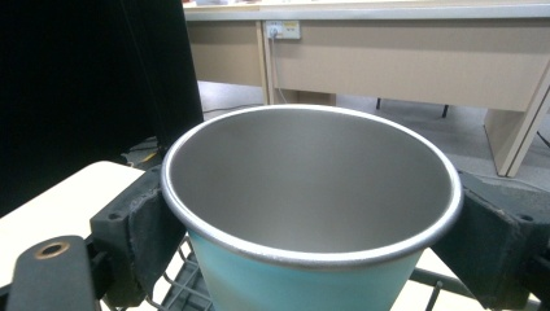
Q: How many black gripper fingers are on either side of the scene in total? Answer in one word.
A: Two
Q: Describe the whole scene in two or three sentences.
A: A light blue-green container with a silver rim and a grey, empty-looking inside sits between two black gripper fingers. Below it are a dark wire rack and a pale surface. Behind are a wooden desk with a power outlet, a grey floor and a large black shape on the left.
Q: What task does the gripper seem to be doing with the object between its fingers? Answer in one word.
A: Grasping
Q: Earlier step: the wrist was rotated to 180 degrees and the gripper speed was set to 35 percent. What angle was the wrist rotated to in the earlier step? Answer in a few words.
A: 180 degrees
Q: Give me the difference in range between the spot at pixel (424, 134) and the spot at pixel (39, 131), the first being farther. Report lengths in centimeters.
A: 63.1 cm.
Q: depth check: the cup at (311, 214) vs the spot at pixel (345, 84), which is farther
A: The spot at pixel (345, 84).
